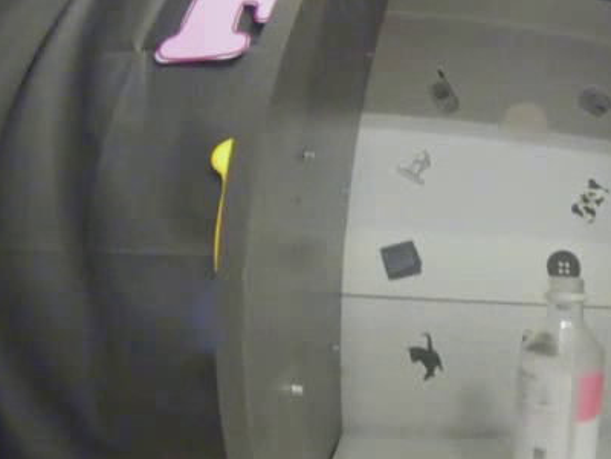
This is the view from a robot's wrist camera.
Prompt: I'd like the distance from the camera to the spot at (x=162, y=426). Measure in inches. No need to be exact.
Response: about 13 inches

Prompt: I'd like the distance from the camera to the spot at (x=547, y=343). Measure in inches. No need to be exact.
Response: about 5 inches

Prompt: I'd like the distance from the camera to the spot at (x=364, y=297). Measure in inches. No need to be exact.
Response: about 9 inches

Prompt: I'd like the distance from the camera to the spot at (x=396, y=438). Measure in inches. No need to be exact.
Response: about 9 inches

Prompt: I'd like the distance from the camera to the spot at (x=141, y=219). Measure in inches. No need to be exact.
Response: about 14 inches

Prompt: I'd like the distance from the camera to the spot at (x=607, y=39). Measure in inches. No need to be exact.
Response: about 9 inches

